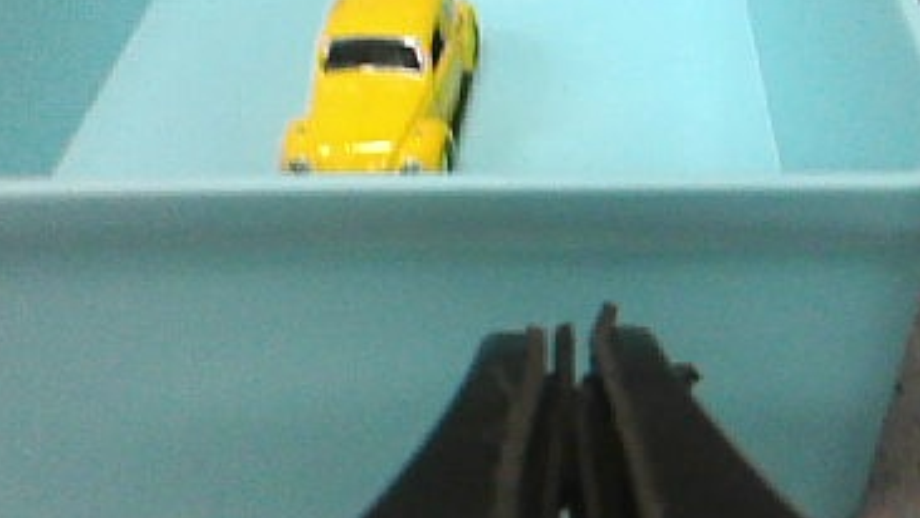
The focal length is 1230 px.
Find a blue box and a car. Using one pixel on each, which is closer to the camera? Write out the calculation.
Blue box: pixel (56, 313), depth ≈ 22.1 cm
Car: pixel (398, 49), depth ≈ 35.8 cm
Comparison: 22.1 < 35.8
Answer: blue box
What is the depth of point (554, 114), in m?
0.393
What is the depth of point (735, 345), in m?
0.225
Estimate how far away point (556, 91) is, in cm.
40.4
